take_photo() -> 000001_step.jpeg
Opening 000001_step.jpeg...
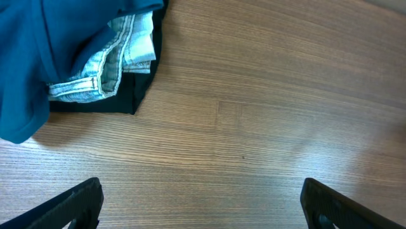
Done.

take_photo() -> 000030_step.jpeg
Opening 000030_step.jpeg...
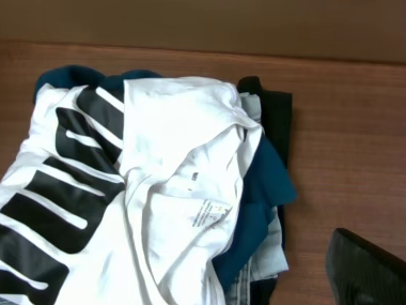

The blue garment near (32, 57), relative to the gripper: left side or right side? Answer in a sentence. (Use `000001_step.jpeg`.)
For alignment with the blue garment near (32, 57), the direction of travel is left.

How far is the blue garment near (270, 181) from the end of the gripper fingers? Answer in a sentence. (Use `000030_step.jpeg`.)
The gap between the jaw tips and the blue garment near (270, 181) is about 0.262 m.

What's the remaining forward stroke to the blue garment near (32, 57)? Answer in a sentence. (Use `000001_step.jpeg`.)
The forward distance from the fingertips along the approach axis to the blue garment near (32, 57) is 0.090 m.

